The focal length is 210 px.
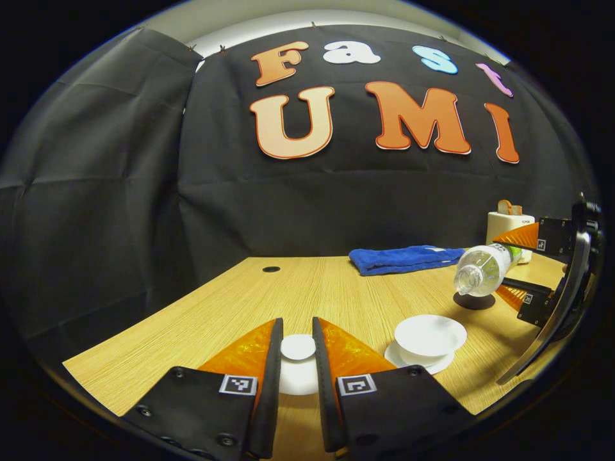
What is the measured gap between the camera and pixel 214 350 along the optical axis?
0.23 meters

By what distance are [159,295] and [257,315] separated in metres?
0.42

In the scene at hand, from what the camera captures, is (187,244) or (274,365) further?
(187,244)

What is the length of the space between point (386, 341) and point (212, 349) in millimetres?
261

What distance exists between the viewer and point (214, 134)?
0.65 meters

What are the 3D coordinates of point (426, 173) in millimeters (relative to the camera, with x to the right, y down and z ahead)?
(409, -221, 593)

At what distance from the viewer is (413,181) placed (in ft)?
2.00

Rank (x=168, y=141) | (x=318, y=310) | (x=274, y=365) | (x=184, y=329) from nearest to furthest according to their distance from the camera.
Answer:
(x=274, y=365)
(x=184, y=329)
(x=318, y=310)
(x=168, y=141)

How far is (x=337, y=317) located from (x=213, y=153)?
73.1 cm

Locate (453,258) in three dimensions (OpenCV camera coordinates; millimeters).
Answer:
(462, 96, 518)

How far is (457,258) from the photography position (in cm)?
51.5

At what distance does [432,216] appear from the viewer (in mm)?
627

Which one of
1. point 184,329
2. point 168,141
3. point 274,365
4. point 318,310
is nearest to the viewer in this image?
point 274,365

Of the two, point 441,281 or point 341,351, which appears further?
point 441,281

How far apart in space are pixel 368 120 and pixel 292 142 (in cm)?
27.8

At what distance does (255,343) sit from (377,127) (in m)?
0.73

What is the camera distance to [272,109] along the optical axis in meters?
0.62

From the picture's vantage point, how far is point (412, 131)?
1.827 feet

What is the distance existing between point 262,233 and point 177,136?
0.57m

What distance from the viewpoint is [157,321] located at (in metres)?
0.28

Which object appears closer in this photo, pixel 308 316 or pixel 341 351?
pixel 341 351

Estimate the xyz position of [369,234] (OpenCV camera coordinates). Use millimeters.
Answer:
(217, 13, 686)

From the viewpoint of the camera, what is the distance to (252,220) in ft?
2.37
